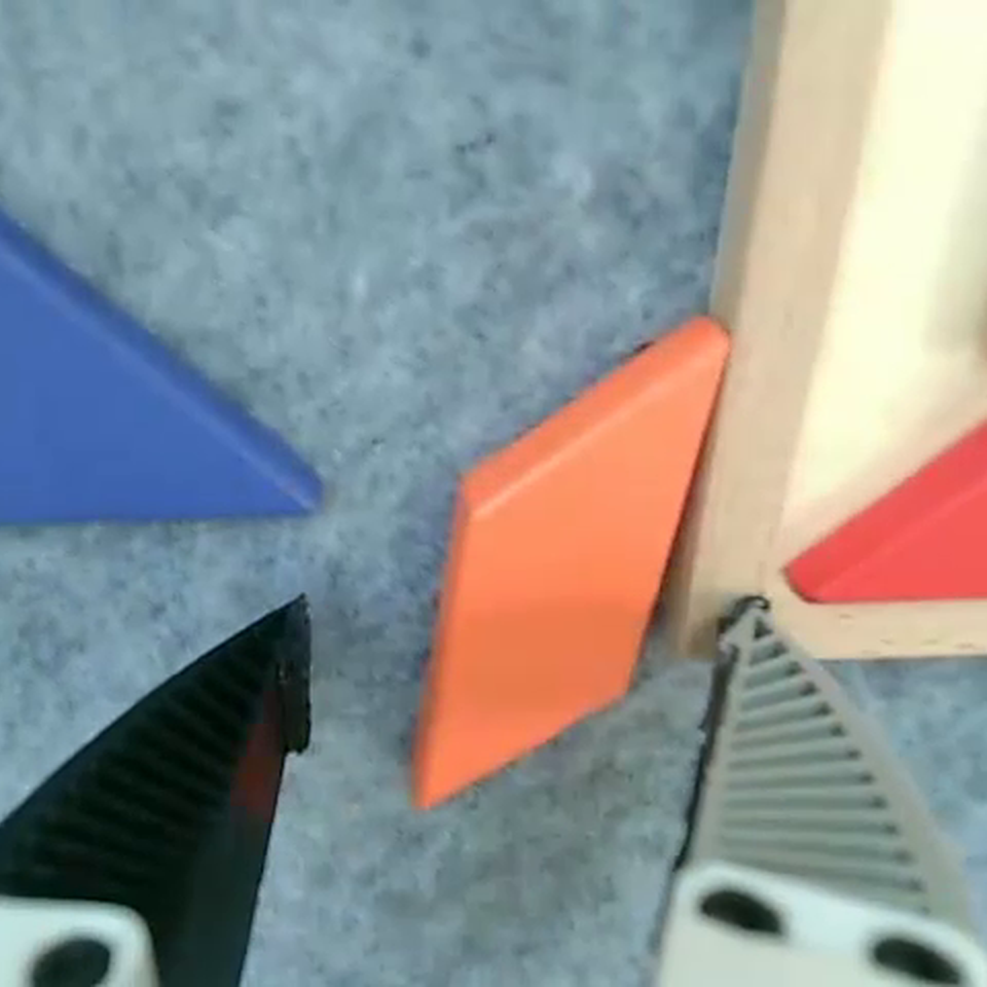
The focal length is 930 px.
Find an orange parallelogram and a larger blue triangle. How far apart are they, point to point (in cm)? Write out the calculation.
Orange parallelogram: at (568, 558), depth ~ 11.1 cm
Larger blue triangle: at (15, 350), depth ~ 9.5 cm
Offset in the image plane ~ 6.4 cm
Depth offset = 11.1 - 9.5 = 1.6 cm
Straight-line distance = sqrt(offset in the image plane**2 + depth offset**2) = sqrt(6.4**2 + 1.6**2) = 6.6 cm
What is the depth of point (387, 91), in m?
0.096
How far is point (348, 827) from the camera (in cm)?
14.4
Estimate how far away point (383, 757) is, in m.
0.138
